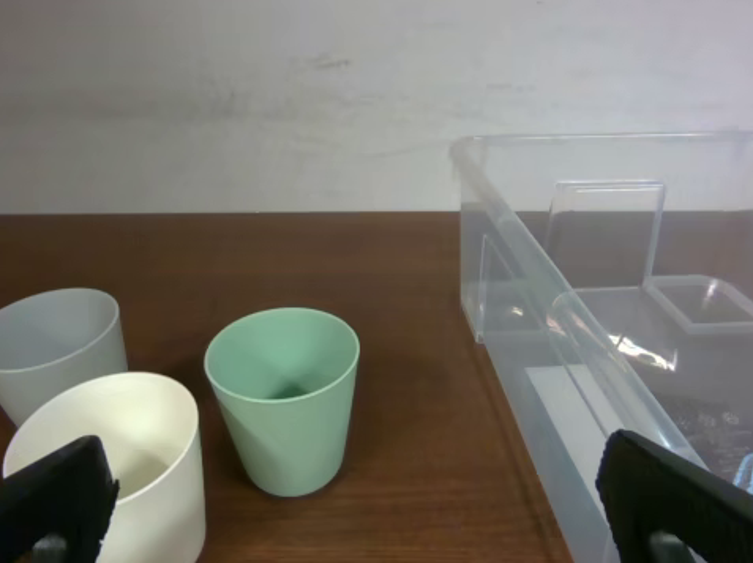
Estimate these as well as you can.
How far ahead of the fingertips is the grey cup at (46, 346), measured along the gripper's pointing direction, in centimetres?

19.6

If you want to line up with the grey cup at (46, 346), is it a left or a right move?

left

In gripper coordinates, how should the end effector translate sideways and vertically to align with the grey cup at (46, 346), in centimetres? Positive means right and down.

-19.6, 10.4

